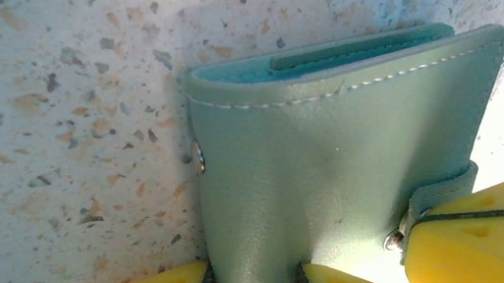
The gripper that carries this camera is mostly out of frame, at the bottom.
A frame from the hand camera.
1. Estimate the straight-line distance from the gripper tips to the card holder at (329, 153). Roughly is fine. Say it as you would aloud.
thirty-nine millimetres
